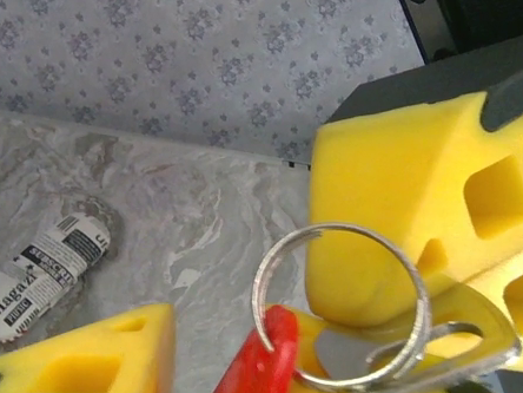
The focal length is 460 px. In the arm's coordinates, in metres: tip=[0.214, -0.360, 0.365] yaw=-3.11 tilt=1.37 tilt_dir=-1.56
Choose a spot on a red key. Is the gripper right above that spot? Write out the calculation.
Red key: at (244, 387)
Where the gripper would land: below the image
Gap right in the image ≈ 0.001 m
Gap up in the image ≈ -0.023 m (measured parallel to the ground, though from here the point appears above the landing spot)
Image right, in the arm's axes = (cos(yaw), sin(yaw)) = (cos(-3.11), sin(-3.11)) = (-1.000, -0.032)
Image up, in the arm's axes = (-sin(yaw), cos(yaw)) = (0.032, -1.000)
Move = gap right * image right + gap up * image up = 0.001 * (-1.000, -0.032) + (-0.023) * (0.032, -1.000) = (-0.002, 0.023) m
Target = tip + move = (0.214, -0.360) + (-0.002, 0.023) = (0.212, -0.337) m
Length of the move = sqrt((-0.002)^2 + 0.023^2) = 0.023 m
Lined up (within 0.02 m)? 0.023 >= 0.02, so no
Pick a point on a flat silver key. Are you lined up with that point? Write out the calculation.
Flat silver key: at (424, 352)
Where the gripper would land: below the image
Gap right in the image ≈ 0.027 m
Gap up in the image ≈ -0.017 m (measured parallel to the ground, though from here the point appears above the landing spot)
Image right, in the arm's axes = (cos(yaw), sin(yaw)) = (cos(-3.11), sin(-3.11)) = (-1.000, -0.032)
Image up, in the arm's axes = (-sin(yaw), cos(yaw)) = (0.032, -1.000)
Move = gap right * image right + gap up * image up = 0.027 * (-1.000, -0.032) + (-0.017) * (0.032, -1.000) = (-0.028, 0.016) m
Target = tip + move = (0.214, -0.360) + (-0.028, 0.016) = (0.186, -0.344) m
Length of the move = sqrt((-0.028)^2 + 0.016^2) = 0.032 m
Lined up (within 0.02 m)? 0.032 >= 0.02, so no
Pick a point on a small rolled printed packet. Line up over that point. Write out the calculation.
Small rolled printed packet: at (44, 273)
Where the gripper would land: below the image
Gap right in the image ≈ -0.143 m
Gap up in the image ≈ 0.239 m
Image right, in the arm's axes = (cos(yaw), sin(yaw)) = (cos(-3.11), sin(-3.11)) = (-1.000, -0.032)
Image up, in the arm's axes = (-sin(yaw), cos(yaw)) = (0.032, -1.000)
Move = gap right * image right + gap up * image up = -0.143 * (-1.000, -0.032) + 0.239 * (0.032, -1.000) = (0.151, -0.234) m
Target = tip + move = (0.214, -0.360) + (0.151, -0.234) = (0.365, -0.594) m
Length of the move = sqrt(0.151^2 + (-0.234)^2) = 0.278 m
Already lined up (within 0.02 m)? 0.278 >= 0.02, so no
